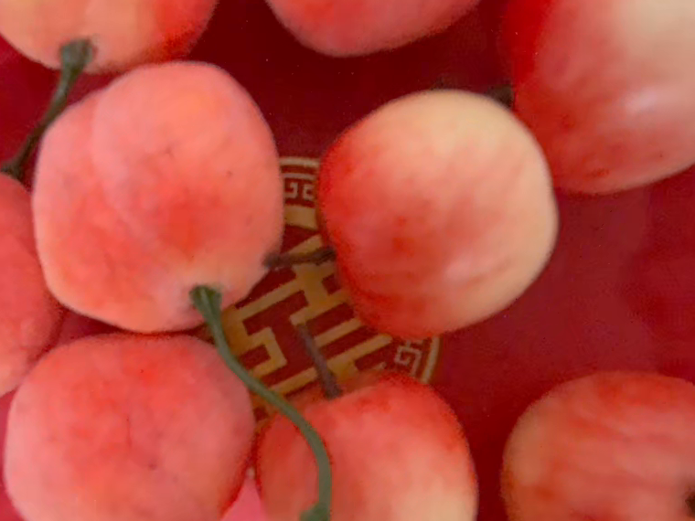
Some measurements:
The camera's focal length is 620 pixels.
[INFO] true distance point [140, 218] to point [379, 448] (millimetres): 46
[INFO] point [52, 437] distance from lens (millimetres): 85
[INFO] measured depth of point [694, 148] (millimetres): 100
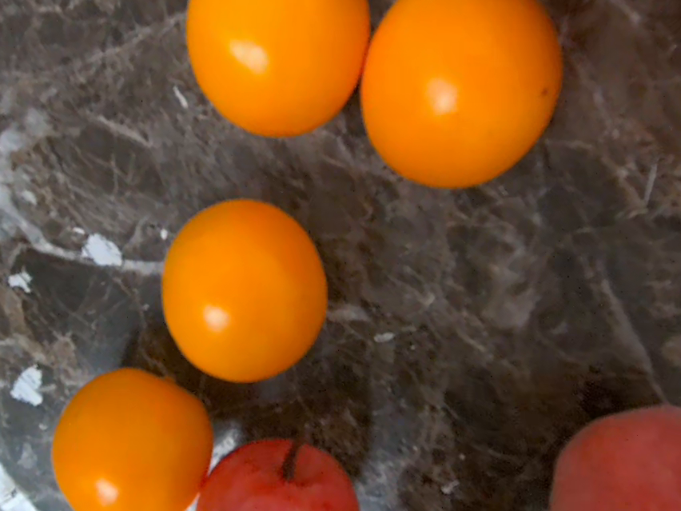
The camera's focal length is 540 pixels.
[INFO] true distance point [668, 440] to point [219, 269] (millimetres): 83
[INFO] point [301, 387] distance from lens (millimetres): 125
[INFO] measured depth of point [656, 52] (millimetres): 115
